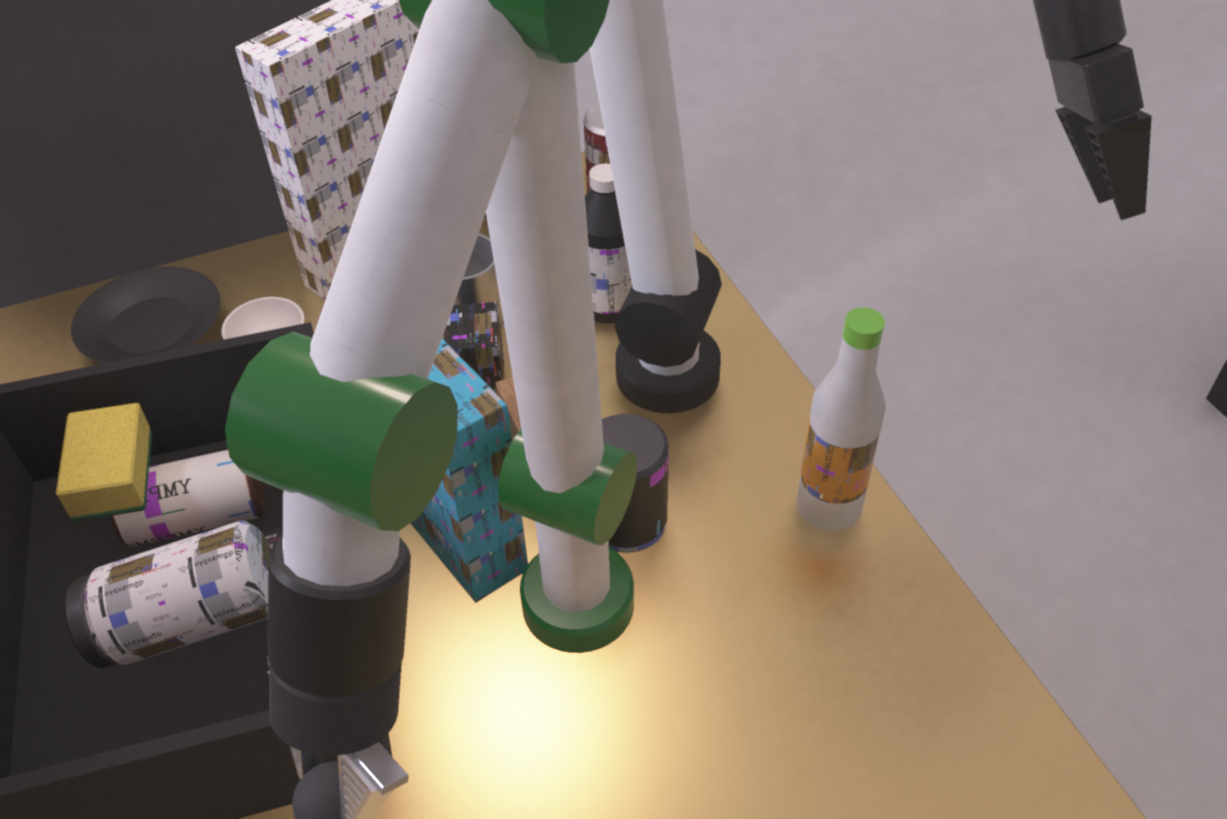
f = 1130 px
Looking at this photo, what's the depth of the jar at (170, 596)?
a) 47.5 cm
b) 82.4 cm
b)
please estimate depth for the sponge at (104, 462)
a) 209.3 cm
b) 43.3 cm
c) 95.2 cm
c)
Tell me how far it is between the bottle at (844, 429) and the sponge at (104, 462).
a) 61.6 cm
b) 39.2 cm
a)
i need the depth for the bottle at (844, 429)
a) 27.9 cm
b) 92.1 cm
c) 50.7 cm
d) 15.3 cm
b)
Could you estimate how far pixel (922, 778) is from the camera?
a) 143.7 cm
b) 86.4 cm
b)
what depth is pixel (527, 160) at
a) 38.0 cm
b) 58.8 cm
b)
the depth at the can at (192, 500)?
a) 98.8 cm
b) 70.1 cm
a)
